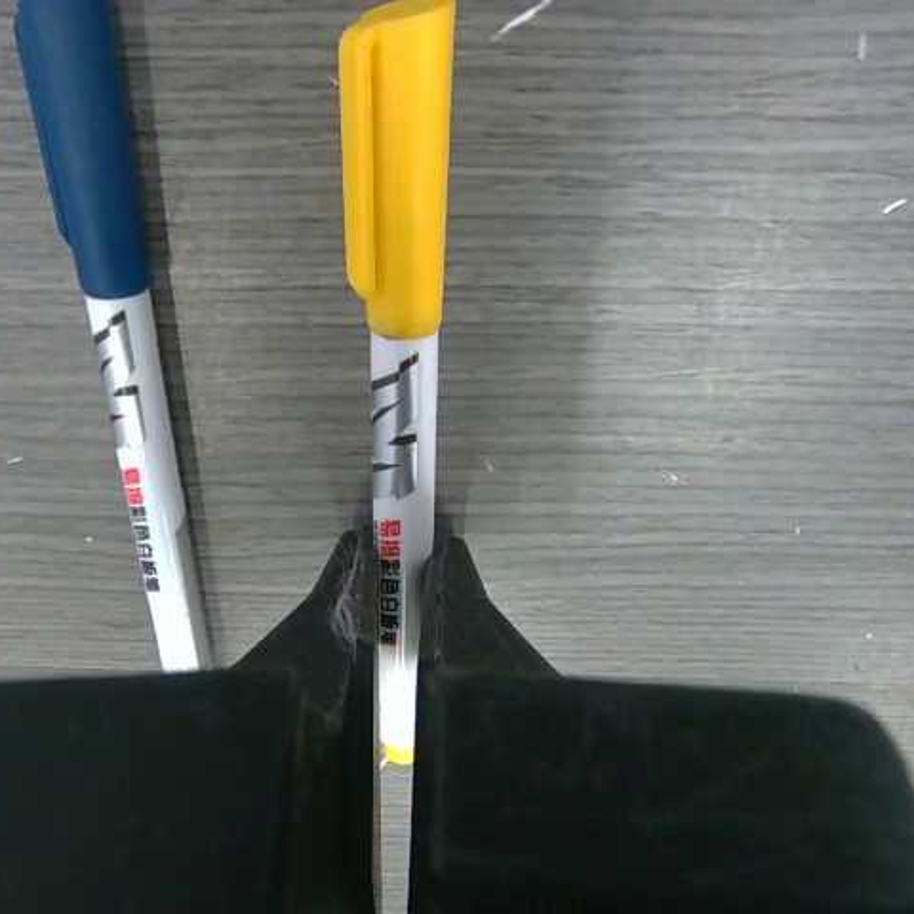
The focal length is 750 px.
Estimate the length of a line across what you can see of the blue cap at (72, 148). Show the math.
Real span ~ 1.3 cm
Edges: (41, 154), (130, 139)
Apparent span = sqrt((130 - 41)**2 + (154 - 139)**2) = 90 px
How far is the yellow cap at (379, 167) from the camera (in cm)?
9.5
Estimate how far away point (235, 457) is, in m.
0.143
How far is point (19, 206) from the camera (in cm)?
11.8
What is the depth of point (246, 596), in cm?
16.2
